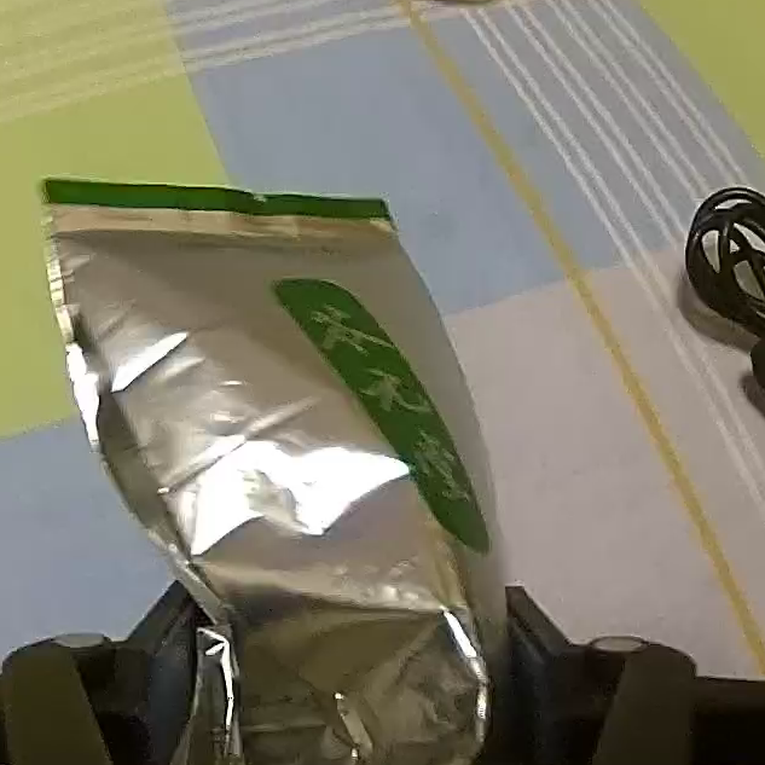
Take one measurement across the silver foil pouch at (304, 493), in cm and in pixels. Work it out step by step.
Actual size ≈ 5.6 cm
Endpoints: (153, 536), (481, 445)
Size in pixels = √((481 − 153)² + (536 − 445)²) = 340 px
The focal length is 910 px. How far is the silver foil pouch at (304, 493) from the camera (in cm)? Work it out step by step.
Depth = focal length × actual size / size in pixels = 910 × 5.6 / 340 = 15.0 cm
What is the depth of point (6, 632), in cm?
17.2
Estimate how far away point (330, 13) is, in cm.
25.4
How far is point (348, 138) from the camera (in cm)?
23.3
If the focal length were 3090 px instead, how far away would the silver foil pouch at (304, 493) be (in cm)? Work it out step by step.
Depth = focal length × actual size / size in pixels = 3090 × 5.6 / 340 = 50.9 cm
